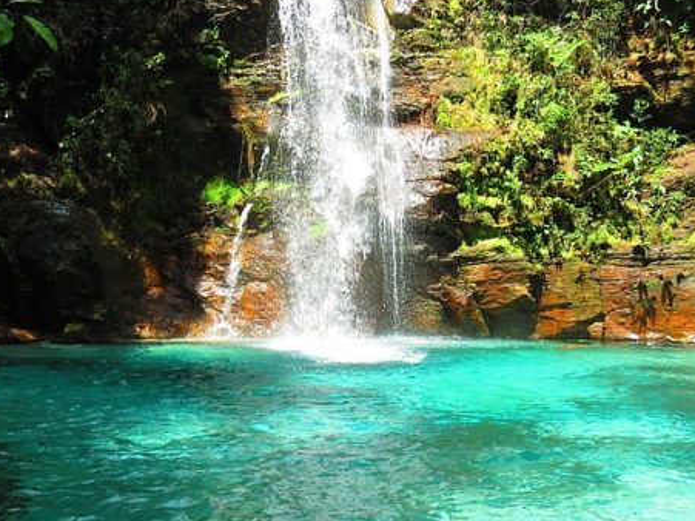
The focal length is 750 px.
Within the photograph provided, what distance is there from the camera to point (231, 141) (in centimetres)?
1489

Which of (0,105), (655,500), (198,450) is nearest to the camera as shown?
(655,500)

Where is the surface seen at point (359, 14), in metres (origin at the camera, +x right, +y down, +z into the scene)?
(0.28, -5.35, 16.27)

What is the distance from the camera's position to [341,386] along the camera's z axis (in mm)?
7452

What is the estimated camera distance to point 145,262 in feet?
44.9

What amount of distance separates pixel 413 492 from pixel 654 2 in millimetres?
12980

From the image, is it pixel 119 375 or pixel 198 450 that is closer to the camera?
pixel 198 450

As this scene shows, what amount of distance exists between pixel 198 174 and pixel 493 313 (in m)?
6.44

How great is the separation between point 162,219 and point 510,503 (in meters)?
11.5

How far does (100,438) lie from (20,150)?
407 inches

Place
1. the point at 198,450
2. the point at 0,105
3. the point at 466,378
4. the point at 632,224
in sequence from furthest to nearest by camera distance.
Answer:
1. the point at 0,105
2. the point at 632,224
3. the point at 466,378
4. the point at 198,450

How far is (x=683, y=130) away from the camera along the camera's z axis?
13386 millimetres

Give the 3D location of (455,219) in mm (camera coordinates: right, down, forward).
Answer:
(1863, -706, 12864)

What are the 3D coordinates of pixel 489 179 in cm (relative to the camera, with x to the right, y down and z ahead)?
(248, -141, 1302)

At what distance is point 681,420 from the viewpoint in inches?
231

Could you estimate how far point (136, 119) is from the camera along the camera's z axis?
1444 cm

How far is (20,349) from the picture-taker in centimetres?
1078

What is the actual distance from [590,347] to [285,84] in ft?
26.5

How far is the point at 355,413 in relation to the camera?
614 centimetres

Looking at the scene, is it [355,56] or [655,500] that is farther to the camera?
[355,56]

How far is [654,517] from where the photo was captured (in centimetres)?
372

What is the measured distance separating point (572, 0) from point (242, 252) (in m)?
8.48
